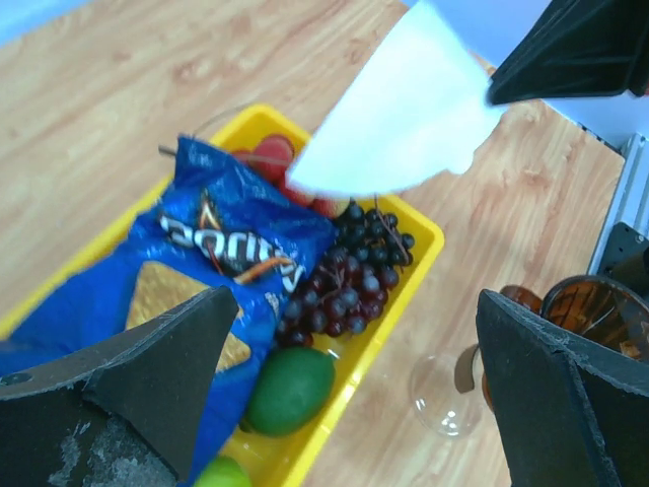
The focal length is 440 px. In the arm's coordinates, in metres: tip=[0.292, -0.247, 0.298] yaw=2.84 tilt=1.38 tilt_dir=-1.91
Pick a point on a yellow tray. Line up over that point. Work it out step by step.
Yellow tray: at (275, 461)
Spot straight below the gripper: (287, 400)
Offset right in the image ≈ -0.003 m
Offset up in the image ≈ -0.042 m
Image right, in the arm's axes = (cos(yaw), sin(yaw)) = (cos(2.84), sin(2.84)) = (-0.955, 0.297)
Image up, in the arm's axes = (-sin(yaw), cos(yaw)) = (-0.297, -0.955)
Move = offset right * image right + offset up * image up = -0.003 * (-0.955, 0.297) + (-0.042) * (-0.297, -0.955) = (0.015, 0.039) m
New position = tip + move = (0.292, -0.247) + (0.015, 0.039) = (0.307, -0.208) m
Distance to move = sqrt(0.015^2 + 0.039^2) = 0.042 m
Already lined up (within 0.02 m)? 0.042 >= 0.02, so no
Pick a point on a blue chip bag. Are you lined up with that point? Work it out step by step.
Blue chip bag: at (224, 232)
Spot straight below the gripper: (287, 400)
Offset right in the image ≈ -0.063 m
Offset up in the image ≈ 0.118 m
Image right, in the arm's axes = (cos(yaw), sin(yaw)) = (cos(2.84), sin(2.84)) = (-0.955, 0.297)
Image up, in the arm's axes = (-sin(yaw), cos(yaw)) = (-0.297, -0.955)
Move = offset right * image right + offset up * image up = -0.063 * (-0.955, 0.297) + 0.118 * (-0.297, -0.955) = (0.025, -0.131) m
New position = tip + move = (0.292, -0.247) + (0.025, -0.131) = (0.317, -0.378) m
Distance to move = sqrt(0.025^2 + (-0.131)^2) = 0.133 m
Lined up (within 0.02 m)? 0.133 >= 0.02, so no
